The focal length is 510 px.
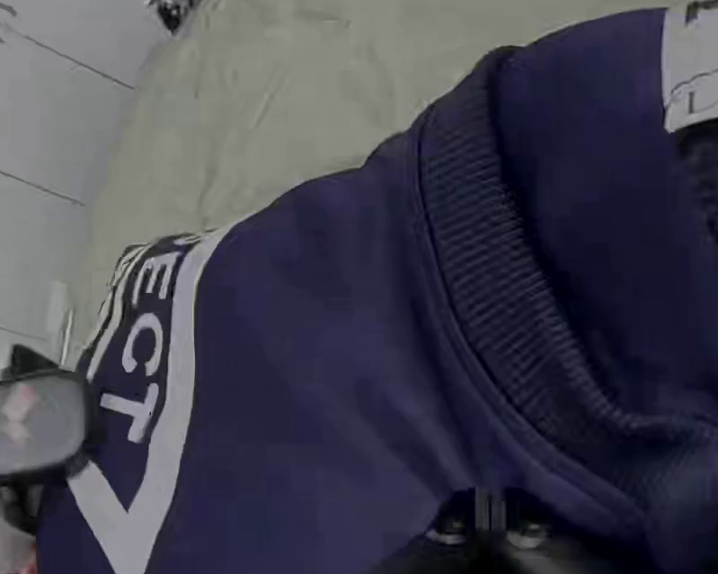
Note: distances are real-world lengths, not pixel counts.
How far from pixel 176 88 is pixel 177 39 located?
394 millimetres

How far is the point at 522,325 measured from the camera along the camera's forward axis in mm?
88

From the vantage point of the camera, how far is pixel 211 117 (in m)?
0.426

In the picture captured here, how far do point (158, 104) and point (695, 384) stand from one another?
84.2 centimetres

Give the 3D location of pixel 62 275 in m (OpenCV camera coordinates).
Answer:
(-0.955, -0.030, 1.489)

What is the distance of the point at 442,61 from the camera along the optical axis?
17.4 centimetres

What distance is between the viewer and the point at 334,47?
25.8cm

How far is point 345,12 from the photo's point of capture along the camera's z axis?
26.6cm

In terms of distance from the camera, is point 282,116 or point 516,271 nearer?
point 516,271

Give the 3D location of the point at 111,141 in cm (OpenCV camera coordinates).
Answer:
(-87.6, -47.8, 162.7)

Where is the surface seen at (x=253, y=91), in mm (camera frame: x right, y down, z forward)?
(-80, -137, 349)

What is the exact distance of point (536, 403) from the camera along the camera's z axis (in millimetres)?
85

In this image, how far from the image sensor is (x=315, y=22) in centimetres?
29.9

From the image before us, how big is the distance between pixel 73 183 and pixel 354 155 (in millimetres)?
1661

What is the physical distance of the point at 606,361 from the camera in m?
0.079

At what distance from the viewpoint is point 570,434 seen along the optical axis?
0.081 metres

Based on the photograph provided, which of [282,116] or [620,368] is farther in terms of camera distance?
[282,116]

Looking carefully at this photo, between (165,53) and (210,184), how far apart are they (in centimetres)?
86.7

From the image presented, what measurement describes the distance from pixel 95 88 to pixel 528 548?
194.5 cm
